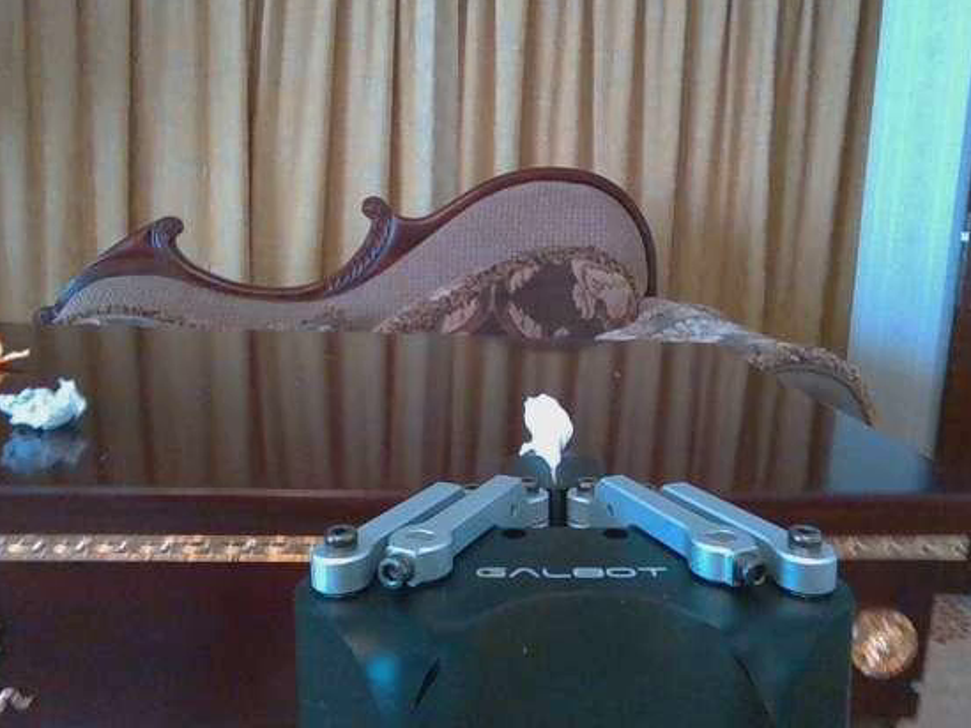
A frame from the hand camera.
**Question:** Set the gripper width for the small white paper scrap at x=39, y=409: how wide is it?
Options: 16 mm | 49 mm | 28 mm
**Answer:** 28 mm

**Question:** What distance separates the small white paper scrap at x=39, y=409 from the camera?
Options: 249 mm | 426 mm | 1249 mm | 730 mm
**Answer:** 426 mm

